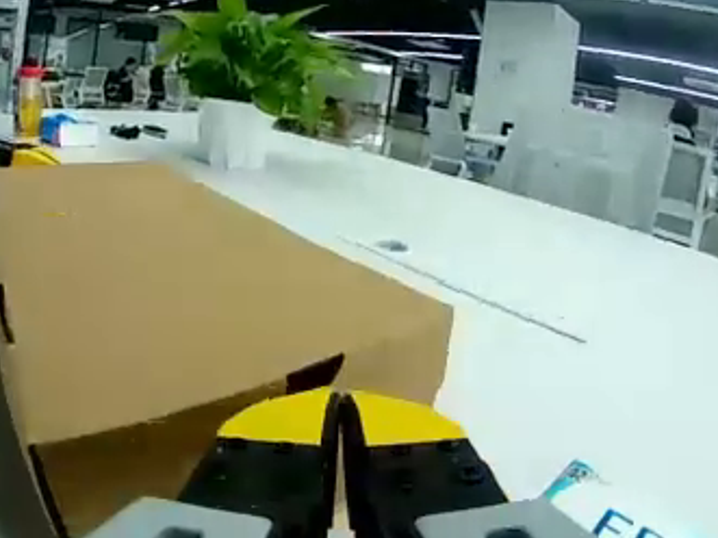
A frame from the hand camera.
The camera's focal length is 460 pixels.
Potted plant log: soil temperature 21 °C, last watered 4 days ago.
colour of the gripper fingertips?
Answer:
The gripper's fingertips are yellow.
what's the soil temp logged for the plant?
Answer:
The logged soil temperature is 21 °C.
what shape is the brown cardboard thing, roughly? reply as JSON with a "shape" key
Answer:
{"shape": "box"}
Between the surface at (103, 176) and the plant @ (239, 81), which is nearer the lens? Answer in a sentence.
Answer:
It's the surface at (103, 176).
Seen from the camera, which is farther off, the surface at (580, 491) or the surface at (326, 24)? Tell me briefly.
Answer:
Probably the surface at (326, 24).
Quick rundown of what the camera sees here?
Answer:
The gripper is over a brown cardboard box on a long white table in an open-plan office. A leafy green plant in a white pot stands further along the table, with a few small items near it. There are chairs, desks and some people in the background.
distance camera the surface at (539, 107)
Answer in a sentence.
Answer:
Its depth is about 112.9 cm.
